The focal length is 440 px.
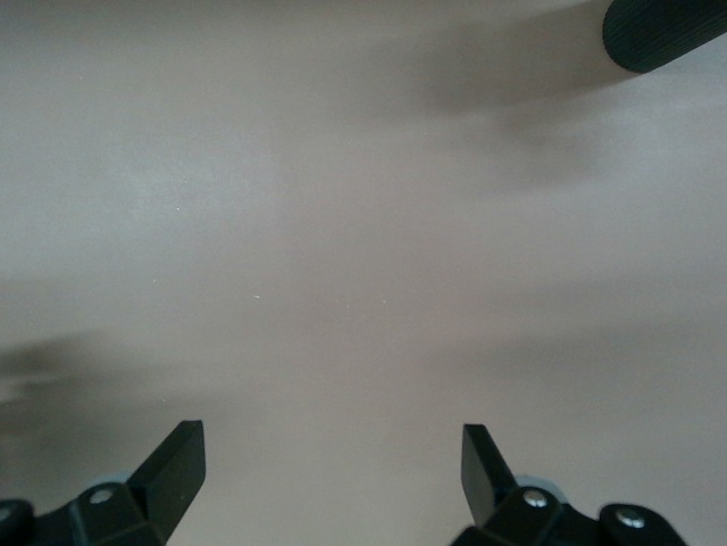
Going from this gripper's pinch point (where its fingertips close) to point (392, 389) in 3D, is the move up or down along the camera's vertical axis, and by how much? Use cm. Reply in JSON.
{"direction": "down", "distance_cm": 8.8}

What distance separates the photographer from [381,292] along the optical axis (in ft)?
1.797

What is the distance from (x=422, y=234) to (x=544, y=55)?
0.818ft

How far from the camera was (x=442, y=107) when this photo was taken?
1.688 feet

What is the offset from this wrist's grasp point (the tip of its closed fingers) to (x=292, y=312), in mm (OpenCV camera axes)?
(-82, -13, 390)

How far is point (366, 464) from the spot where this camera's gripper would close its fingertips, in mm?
460

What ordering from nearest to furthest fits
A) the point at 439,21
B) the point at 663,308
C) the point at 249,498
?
the point at 439,21
the point at 663,308
the point at 249,498

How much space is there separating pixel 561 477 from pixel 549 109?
46.8cm

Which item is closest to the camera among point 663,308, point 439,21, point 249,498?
point 439,21

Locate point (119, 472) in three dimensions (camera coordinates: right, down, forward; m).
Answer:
(-0.335, 0.268, 0.591)

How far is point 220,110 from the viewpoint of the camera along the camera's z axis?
52.1 cm

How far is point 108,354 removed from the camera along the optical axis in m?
0.567

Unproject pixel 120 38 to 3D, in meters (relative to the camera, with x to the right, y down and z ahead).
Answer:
(-0.288, -0.278, 0.511)

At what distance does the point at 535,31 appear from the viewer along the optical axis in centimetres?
50.0

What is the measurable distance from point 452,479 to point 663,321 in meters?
0.337

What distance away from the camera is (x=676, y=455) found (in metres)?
0.570

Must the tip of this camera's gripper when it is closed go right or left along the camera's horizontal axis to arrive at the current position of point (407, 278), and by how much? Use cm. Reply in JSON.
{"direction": "right", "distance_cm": 6.1}

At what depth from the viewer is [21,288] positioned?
21.94 inches

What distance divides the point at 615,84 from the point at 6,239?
765mm

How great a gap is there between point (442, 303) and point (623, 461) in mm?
322

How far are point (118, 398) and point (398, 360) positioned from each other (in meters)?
0.372

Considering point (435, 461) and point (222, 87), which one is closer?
point (222, 87)

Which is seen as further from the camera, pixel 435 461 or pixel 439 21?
pixel 435 461

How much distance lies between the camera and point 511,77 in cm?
50.8

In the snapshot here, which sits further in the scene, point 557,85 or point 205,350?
point 205,350

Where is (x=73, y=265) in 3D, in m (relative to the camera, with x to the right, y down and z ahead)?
(-0.371, -0.012, 0.551)

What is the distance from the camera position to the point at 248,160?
528 mm
